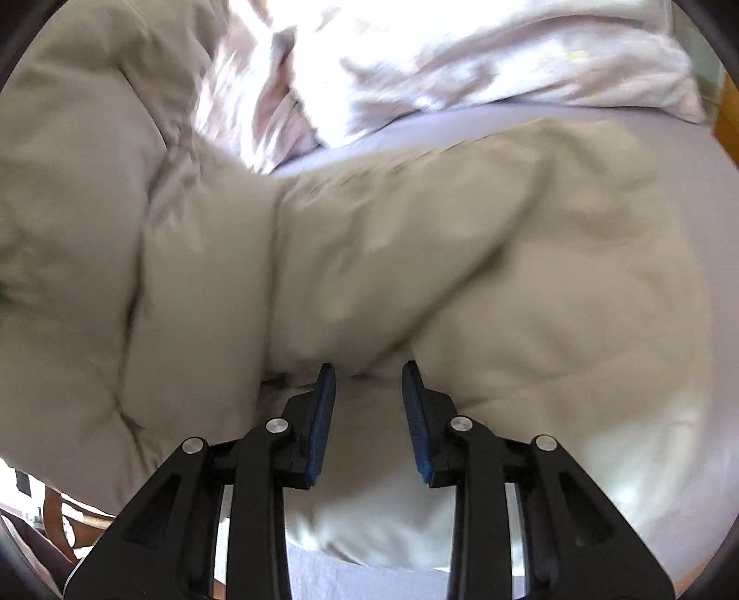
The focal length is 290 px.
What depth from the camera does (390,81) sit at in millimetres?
212

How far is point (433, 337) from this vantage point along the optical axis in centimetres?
11.6

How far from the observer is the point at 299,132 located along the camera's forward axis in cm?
27.6

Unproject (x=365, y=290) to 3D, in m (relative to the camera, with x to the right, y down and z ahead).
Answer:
(-0.002, -0.003, 0.111)

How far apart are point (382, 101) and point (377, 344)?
23.7 cm

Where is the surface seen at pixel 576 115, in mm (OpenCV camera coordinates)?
(195, -173, 170)

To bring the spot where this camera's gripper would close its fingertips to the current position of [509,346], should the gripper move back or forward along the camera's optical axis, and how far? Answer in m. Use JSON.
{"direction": "back", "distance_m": 0.025}

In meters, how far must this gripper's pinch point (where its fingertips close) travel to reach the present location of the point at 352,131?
0.251

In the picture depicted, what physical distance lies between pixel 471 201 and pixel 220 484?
140mm

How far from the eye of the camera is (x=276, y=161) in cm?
29.1

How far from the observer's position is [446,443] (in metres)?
0.073

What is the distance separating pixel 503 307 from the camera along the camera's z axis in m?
0.109

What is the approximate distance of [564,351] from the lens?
95mm

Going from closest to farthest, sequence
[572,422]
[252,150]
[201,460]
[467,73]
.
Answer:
[201,460]
[572,422]
[467,73]
[252,150]

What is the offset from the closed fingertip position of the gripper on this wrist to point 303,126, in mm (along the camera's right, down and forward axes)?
(-75, -233, 145)

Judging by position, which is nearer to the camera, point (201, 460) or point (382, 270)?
point (201, 460)

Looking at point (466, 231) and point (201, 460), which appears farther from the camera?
point (466, 231)

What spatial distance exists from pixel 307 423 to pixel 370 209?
0.089 metres

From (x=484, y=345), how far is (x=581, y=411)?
0.174 feet

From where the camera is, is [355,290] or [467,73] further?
[467,73]

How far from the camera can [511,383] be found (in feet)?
0.337

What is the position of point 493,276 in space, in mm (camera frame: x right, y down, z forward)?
(54, -10, 116)

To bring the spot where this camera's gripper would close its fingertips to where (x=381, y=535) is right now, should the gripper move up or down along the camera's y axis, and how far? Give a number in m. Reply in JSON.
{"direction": "down", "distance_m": 0.060}

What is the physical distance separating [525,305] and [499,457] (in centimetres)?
6.5

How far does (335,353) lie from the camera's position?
118 mm

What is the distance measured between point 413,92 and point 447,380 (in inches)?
10.00

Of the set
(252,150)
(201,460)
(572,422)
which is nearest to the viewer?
(201,460)
